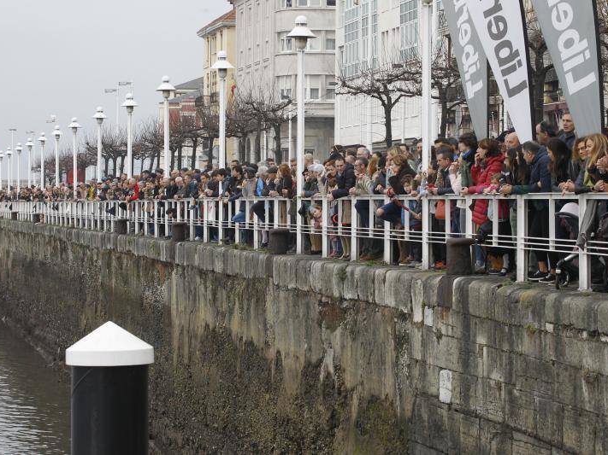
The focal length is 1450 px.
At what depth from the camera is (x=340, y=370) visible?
15.8 metres

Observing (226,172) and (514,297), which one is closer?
(514,297)

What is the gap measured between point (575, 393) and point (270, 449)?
26.3 ft

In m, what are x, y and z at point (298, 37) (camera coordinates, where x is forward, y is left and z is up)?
(20.69, 0.07, 2.70)

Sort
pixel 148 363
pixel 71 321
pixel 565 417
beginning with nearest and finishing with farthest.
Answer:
pixel 148 363 < pixel 565 417 < pixel 71 321

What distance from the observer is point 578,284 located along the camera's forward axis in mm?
11636

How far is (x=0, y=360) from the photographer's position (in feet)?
129

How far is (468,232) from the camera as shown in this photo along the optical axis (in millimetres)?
13787

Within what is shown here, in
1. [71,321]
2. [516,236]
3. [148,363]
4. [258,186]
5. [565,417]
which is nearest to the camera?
[148,363]

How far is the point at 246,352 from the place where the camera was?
20.0 meters

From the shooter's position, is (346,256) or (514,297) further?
(346,256)

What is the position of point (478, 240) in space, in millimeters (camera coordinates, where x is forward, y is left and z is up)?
(13241, -1588, -117)

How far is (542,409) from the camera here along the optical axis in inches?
432

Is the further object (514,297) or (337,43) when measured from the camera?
(337,43)

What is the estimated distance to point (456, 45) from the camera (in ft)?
52.5

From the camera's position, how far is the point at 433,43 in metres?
45.5

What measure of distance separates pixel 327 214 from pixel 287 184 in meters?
2.56

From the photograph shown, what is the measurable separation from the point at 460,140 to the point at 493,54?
97 cm

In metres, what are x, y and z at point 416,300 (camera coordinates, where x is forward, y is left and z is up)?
(13.63, -1.06, -0.68)

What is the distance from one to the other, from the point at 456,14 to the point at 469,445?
18.8 ft

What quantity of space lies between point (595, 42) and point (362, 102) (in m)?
47.8

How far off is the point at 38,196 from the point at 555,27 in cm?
4948

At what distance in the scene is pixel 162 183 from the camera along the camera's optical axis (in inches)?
1217
